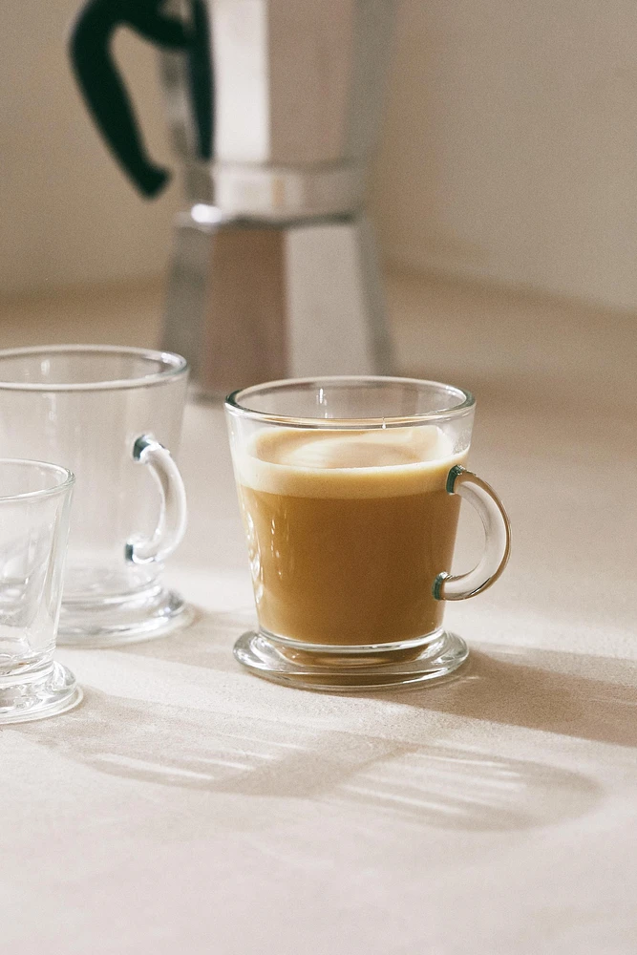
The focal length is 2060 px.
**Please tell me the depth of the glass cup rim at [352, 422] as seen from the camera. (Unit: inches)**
25.3 inches

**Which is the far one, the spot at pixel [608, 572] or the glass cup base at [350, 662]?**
The spot at pixel [608, 572]

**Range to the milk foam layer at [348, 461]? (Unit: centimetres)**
65.0 centimetres

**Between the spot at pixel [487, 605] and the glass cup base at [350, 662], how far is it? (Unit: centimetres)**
10.2 centimetres

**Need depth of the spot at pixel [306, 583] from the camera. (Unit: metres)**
0.657 metres

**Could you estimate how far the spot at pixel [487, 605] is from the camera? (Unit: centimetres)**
75.1 centimetres

